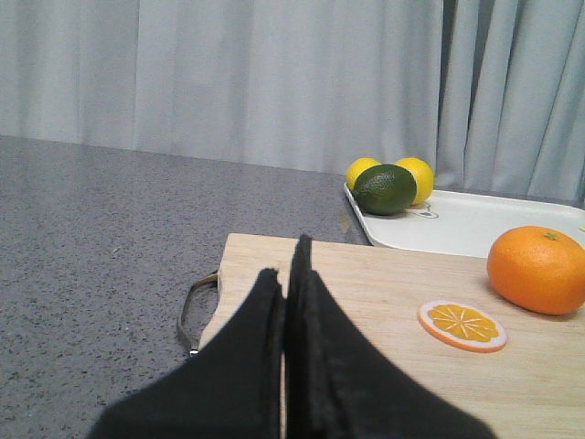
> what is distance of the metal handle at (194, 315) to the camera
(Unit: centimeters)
Maybe 30.8 cm.
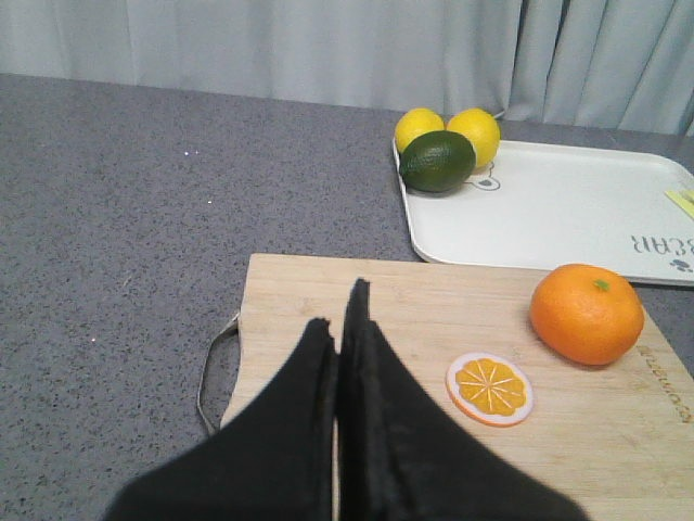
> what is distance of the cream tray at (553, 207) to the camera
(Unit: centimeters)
Maybe 58.6 cm.
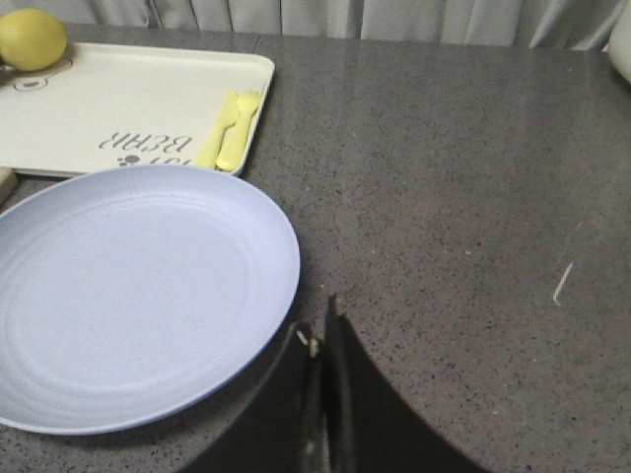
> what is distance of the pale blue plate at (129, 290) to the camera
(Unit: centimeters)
Maybe 34.4 cm.
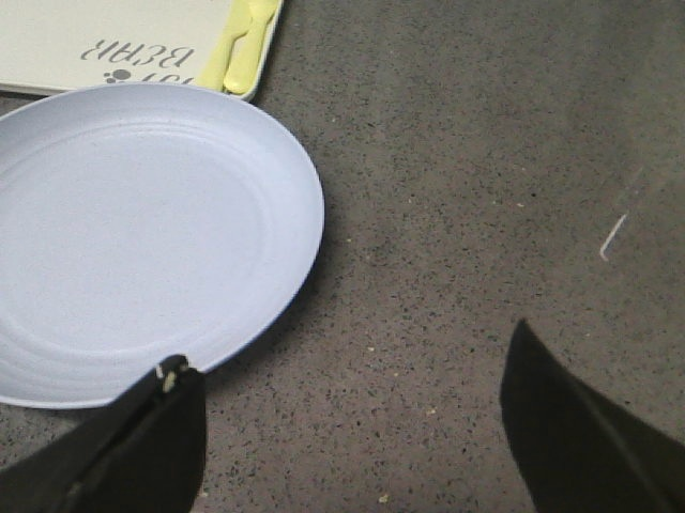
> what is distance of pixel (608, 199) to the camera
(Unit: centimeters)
Maybe 36.1 cm.
